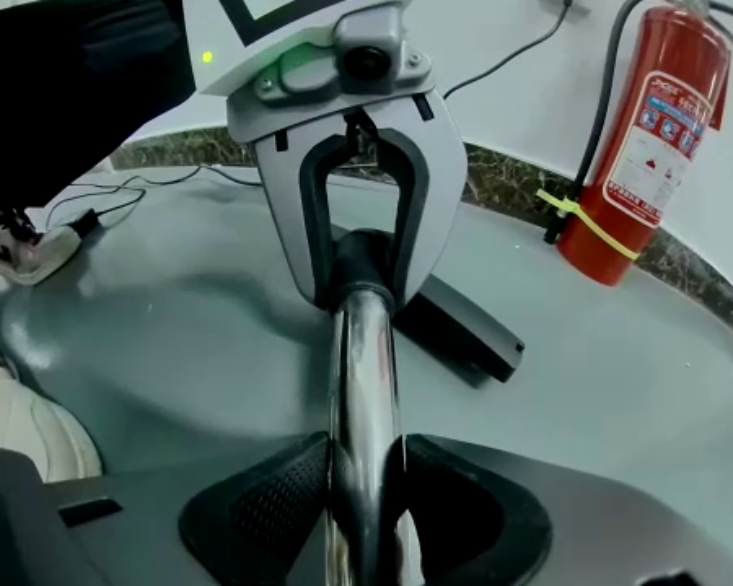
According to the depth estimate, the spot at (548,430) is 15.3 cm from the camera.
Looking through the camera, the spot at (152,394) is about 14.7 cm away.
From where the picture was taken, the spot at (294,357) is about 18.6 cm away.
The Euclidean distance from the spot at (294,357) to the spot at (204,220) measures 28.6 cm.
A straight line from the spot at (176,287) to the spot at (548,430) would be 38.0 cm long.
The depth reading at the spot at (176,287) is 22.9 cm.
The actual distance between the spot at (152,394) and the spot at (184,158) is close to 63.5 cm.
